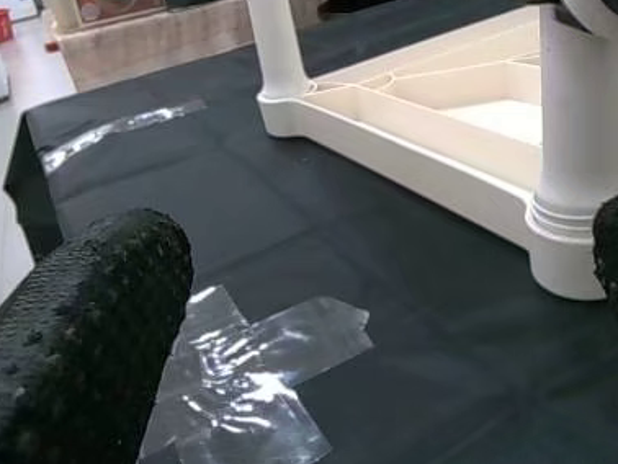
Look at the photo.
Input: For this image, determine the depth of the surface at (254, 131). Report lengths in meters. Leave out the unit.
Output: 0.588
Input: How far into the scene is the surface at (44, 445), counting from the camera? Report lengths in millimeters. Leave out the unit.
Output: 66
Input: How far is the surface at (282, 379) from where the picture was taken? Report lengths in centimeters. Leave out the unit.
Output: 30.4
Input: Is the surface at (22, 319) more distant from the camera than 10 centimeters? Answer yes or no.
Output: no
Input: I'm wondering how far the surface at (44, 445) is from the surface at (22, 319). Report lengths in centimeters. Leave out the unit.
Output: 1.3
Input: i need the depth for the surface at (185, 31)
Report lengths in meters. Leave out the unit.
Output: 1.367
